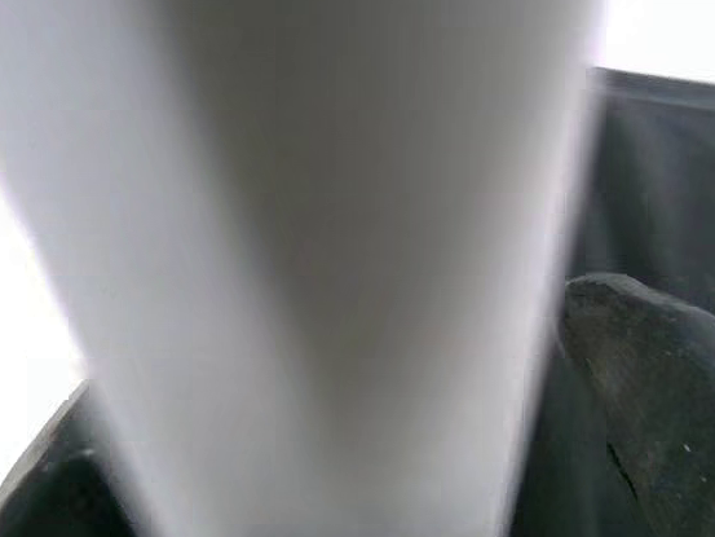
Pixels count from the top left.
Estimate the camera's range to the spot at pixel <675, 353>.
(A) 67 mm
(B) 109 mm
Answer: (A)
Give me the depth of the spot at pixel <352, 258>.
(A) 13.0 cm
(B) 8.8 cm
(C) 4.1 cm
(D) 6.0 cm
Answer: (D)
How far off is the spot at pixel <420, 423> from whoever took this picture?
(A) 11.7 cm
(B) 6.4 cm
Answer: (B)
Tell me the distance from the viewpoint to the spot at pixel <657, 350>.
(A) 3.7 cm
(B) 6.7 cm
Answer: (B)
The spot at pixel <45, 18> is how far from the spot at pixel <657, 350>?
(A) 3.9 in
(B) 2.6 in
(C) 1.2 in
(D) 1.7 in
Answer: (A)
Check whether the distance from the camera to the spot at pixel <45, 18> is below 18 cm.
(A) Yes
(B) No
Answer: (A)
